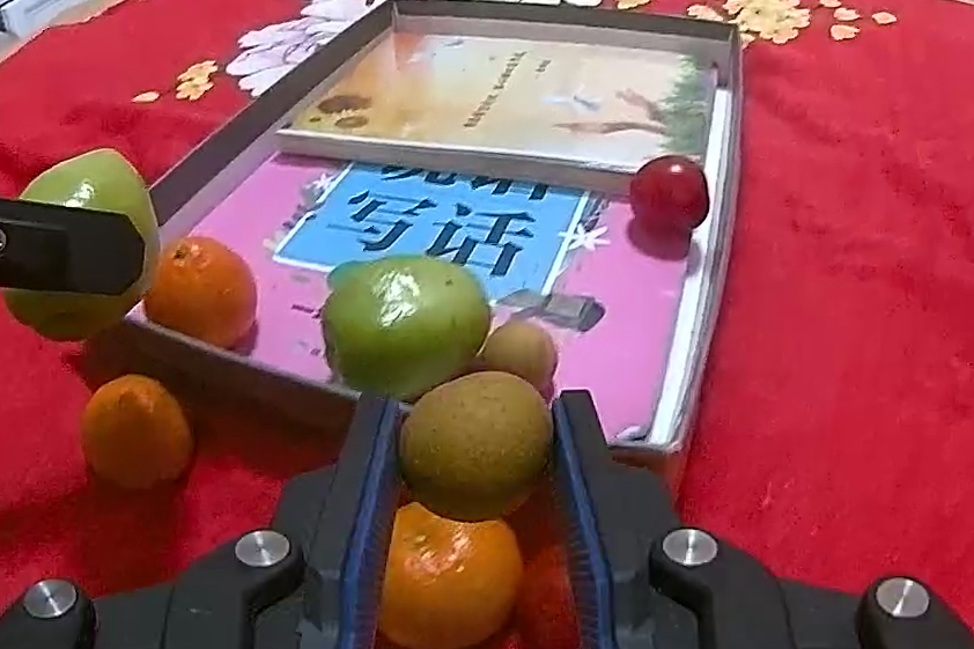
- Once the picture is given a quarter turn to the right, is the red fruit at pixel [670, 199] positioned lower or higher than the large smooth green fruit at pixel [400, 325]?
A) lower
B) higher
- A)
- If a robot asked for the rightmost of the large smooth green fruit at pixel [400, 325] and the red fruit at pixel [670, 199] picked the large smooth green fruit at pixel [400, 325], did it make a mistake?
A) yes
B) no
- A)
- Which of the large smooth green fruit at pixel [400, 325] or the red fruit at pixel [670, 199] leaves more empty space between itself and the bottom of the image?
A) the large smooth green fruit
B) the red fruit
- B)
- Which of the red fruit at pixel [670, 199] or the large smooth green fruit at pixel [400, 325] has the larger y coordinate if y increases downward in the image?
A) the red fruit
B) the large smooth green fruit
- B)
